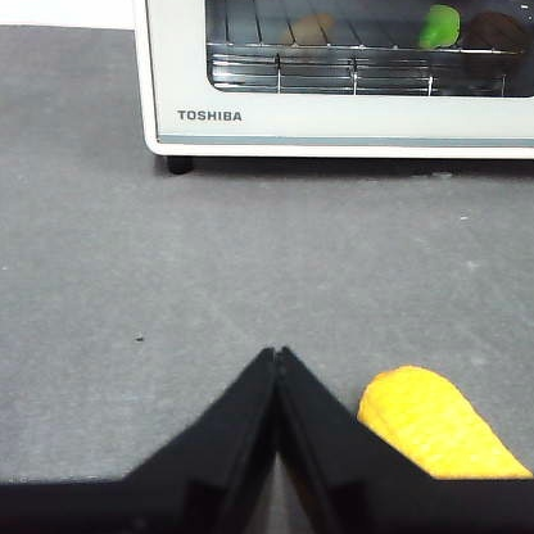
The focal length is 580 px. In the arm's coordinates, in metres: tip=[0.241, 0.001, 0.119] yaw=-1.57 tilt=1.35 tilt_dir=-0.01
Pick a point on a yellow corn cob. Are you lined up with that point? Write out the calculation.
Yellow corn cob: pixel (434, 422)
Where the gripper would land if lowered vertically: below the image
Gap right in the image ≈ 0.060 m
Gap up in the image ≈ 0.055 m
Image right, in the arm's axes = (cos(yaw), sin(yaw)) = (cos(-1.57), sin(-1.57)) = (0.001, -1.000)
Image up, in the arm's axes = (-sin(yaw), cos(yaw)) = (1.000, 0.001)
Move = gap right · image right + gap up · image up = 0.060 · (0.001, -1.000) + 0.055 · (1.000, 0.001) = (0.055, -0.060) m
Target = tip + move = (0.241, 0.001) + (0.055, -0.060) = (0.296, -0.059) m
Distance to move = √(0.055² + (-0.060)²) = 0.081 m
Lined up (within 0.02 m)? 0.081 ≥ 0.02, so no
